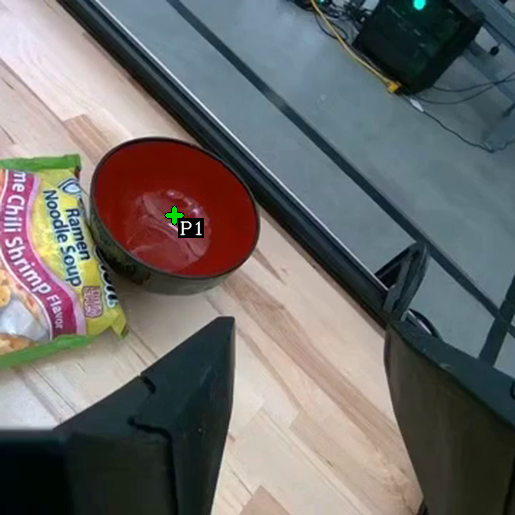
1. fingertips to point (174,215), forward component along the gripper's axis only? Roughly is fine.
approx. 231 mm
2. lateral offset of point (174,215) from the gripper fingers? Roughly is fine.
left by 80 mm
